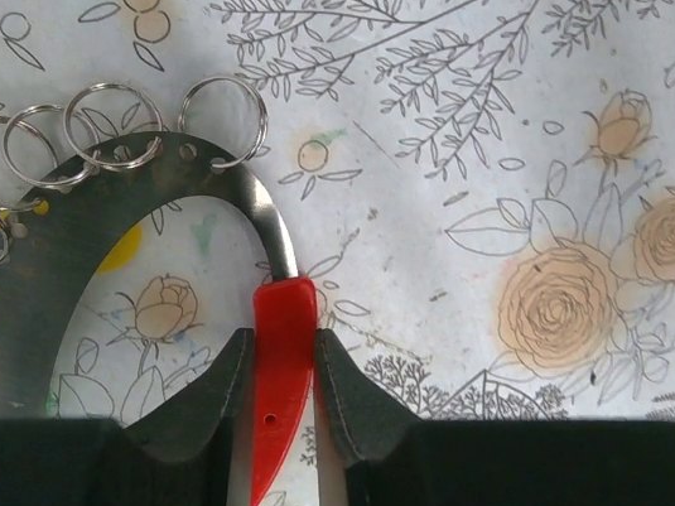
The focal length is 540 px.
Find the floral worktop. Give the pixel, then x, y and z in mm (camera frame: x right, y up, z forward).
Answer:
[581,147], at (70, 30, 162)

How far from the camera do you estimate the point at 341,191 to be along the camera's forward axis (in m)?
0.15

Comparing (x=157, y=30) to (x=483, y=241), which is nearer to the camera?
(x=157, y=30)

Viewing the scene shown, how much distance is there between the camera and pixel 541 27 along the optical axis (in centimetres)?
15.3

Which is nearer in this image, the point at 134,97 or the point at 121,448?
the point at 121,448

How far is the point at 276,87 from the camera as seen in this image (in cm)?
14.2

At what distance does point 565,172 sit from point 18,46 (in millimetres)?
150

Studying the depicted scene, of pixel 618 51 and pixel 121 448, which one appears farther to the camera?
pixel 618 51

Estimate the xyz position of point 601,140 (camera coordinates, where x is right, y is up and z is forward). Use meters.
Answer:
(0.076, 0.032, 0.163)

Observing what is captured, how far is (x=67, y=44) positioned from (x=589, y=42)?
13.9cm

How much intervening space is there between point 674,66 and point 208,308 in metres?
0.15

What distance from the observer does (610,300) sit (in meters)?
0.17

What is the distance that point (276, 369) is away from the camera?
0.15 meters

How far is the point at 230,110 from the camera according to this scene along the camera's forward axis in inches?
5.52

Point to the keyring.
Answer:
(90, 210)

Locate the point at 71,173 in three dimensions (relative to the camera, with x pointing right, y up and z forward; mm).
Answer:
(-67, 20, 132)

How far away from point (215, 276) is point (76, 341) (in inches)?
1.64

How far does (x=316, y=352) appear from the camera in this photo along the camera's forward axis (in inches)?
5.20

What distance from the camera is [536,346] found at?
17.0cm
